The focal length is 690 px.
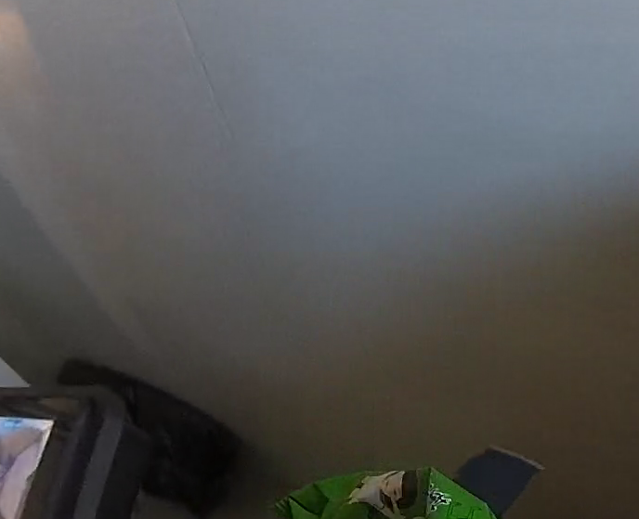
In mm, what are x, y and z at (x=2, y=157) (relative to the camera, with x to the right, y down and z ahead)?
(-302, -108, 605)

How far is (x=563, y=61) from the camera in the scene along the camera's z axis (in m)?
0.28

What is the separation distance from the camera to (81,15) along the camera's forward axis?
408mm

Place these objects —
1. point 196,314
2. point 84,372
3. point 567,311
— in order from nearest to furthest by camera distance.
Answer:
1. point 567,311
2. point 196,314
3. point 84,372

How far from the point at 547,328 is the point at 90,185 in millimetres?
384

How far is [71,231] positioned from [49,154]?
0.11 m

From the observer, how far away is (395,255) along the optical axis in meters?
0.45

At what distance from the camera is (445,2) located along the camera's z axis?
0.29 m

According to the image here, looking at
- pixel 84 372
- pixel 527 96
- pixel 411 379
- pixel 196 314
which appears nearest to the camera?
pixel 527 96

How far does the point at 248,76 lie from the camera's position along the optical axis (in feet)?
1.27

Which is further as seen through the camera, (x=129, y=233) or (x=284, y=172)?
(x=129, y=233)

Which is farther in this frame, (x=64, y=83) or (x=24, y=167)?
(x=24, y=167)

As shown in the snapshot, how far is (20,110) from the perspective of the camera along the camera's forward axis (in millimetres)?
526

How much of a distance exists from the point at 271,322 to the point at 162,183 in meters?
0.16

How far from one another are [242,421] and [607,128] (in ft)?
2.11

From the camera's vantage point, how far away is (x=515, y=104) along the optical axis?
1.032 ft

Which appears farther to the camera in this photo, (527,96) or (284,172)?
(284,172)

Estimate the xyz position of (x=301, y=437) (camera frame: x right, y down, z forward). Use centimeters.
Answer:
(-2.4, 20.7, 79.5)

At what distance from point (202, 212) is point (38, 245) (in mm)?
302

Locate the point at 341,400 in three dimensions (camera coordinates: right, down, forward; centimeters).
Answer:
(2.0, 13.6, 66.1)

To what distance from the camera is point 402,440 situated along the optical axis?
661 mm

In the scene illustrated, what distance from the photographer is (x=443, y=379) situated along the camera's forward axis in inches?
21.19

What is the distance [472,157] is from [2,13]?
13.58 inches
